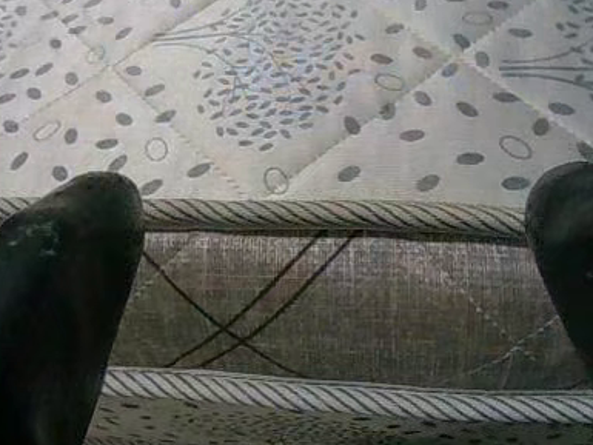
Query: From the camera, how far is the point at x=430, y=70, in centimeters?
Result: 23.4 cm
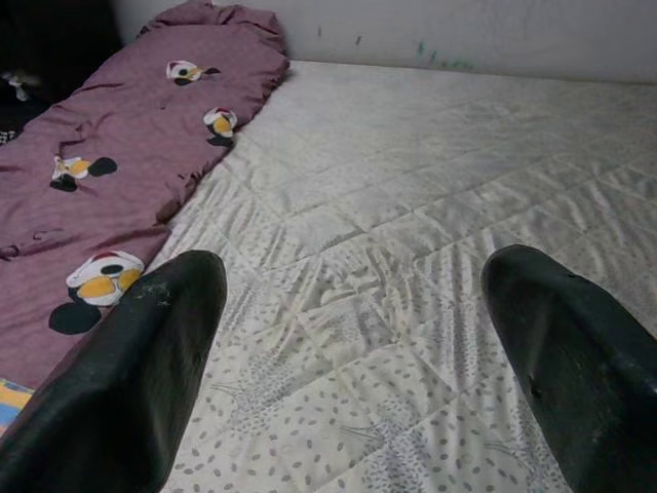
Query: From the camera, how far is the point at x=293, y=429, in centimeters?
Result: 41.5 cm
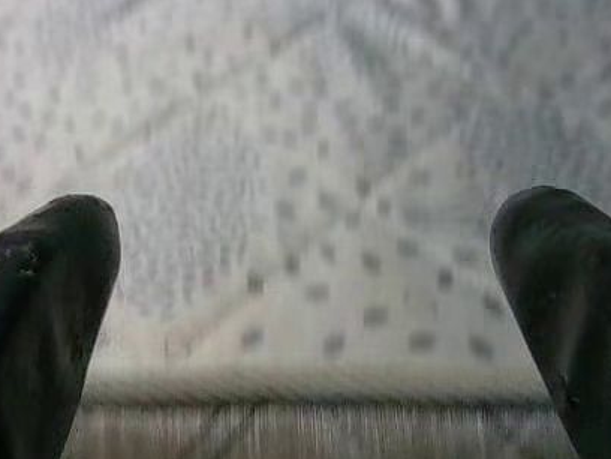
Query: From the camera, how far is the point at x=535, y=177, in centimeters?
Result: 24.1 cm
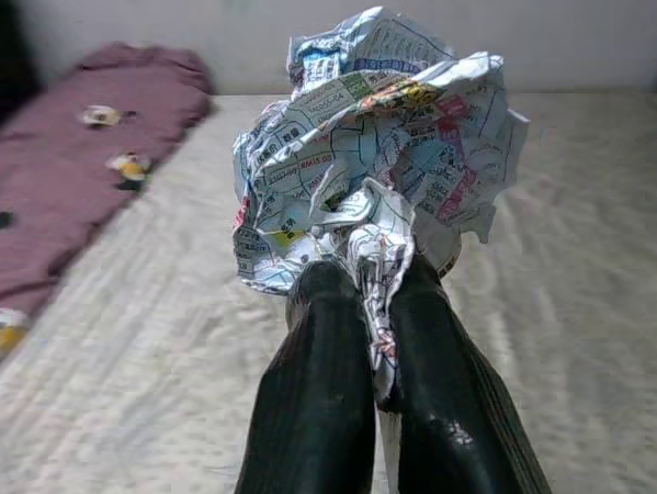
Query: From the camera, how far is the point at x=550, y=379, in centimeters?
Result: 49.9 cm
